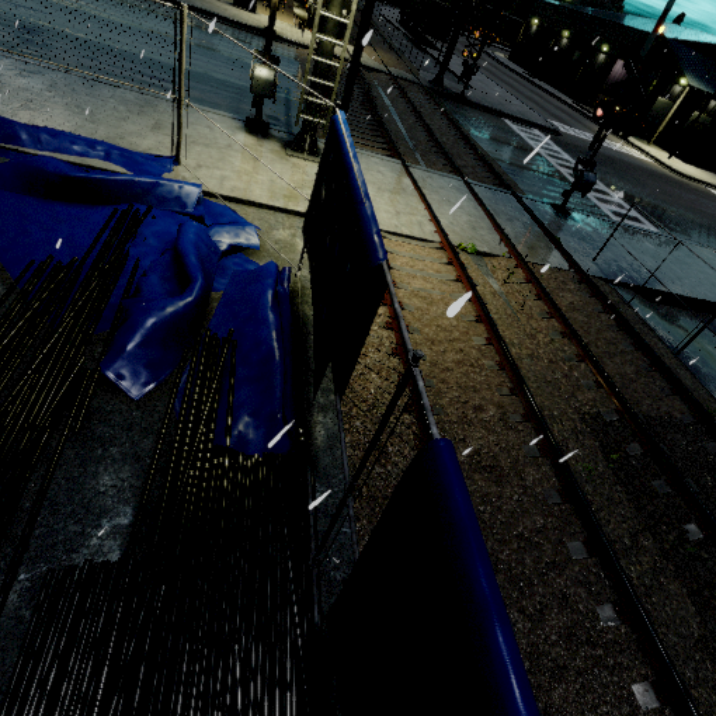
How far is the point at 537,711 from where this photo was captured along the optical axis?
1622mm

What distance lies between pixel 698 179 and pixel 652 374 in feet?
115

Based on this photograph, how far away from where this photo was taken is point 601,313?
1106 cm

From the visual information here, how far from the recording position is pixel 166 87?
14.3 metres

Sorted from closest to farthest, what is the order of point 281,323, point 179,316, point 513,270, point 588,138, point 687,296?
point 179,316, point 281,323, point 513,270, point 687,296, point 588,138

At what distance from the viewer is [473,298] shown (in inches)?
379

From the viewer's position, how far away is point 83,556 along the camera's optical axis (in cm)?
450

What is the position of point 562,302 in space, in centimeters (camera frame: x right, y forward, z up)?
(512, 1088, 140)

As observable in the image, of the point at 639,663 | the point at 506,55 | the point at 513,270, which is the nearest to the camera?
the point at 639,663

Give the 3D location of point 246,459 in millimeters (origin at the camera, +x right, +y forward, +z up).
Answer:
(-1292, 5425, -1176)

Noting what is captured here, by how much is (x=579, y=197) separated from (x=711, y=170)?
41433mm

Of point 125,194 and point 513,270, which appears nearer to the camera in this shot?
point 125,194

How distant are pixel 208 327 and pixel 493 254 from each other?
26.6ft

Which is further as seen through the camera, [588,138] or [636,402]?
[588,138]

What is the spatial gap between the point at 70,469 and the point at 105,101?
10.7 m

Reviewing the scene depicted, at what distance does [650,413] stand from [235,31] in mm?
26445

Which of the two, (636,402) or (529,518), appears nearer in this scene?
(529,518)

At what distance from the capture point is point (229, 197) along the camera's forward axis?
994cm

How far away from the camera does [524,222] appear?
14.3 m

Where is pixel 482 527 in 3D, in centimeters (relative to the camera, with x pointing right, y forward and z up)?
(157, 567, -211)

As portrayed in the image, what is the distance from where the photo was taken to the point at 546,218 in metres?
15.3

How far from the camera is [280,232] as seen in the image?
9702 mm

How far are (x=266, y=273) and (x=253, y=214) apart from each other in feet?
9.55
